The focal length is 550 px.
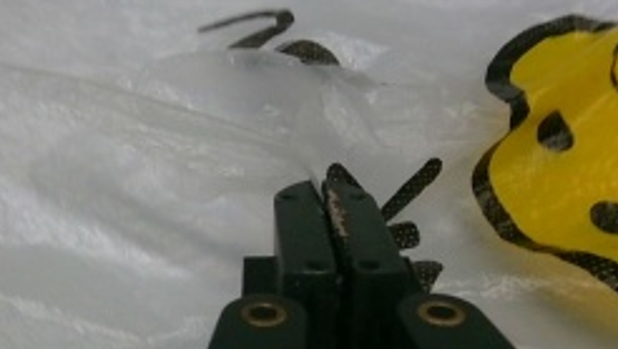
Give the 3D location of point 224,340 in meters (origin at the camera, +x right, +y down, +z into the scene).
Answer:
(-0.010, 0.020, 0.064)

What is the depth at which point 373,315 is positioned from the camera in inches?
2.97

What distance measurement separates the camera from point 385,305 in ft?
0.249

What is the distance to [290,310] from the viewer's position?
0.071 meters

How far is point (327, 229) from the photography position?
0.310 feet

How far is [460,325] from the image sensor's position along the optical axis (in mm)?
69

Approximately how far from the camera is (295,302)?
7.3 centimetres

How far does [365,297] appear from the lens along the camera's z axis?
0.075m

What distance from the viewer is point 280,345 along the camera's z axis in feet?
0.209

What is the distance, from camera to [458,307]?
7.3 centimetres
